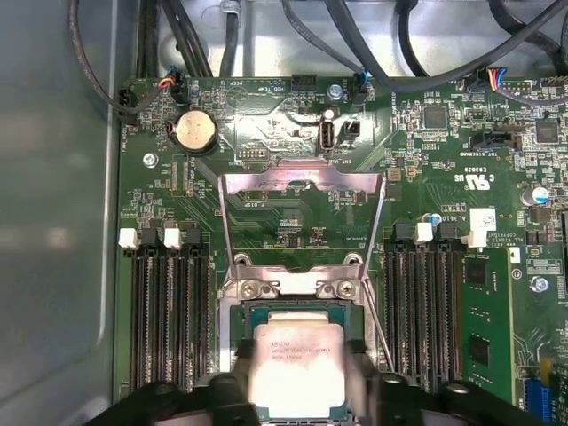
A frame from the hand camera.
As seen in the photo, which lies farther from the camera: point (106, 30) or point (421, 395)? Point (106, 30)
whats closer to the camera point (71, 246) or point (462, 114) Point (71, 246)
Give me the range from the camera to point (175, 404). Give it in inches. 3.9 in
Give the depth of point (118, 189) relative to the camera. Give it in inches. 7.0 in
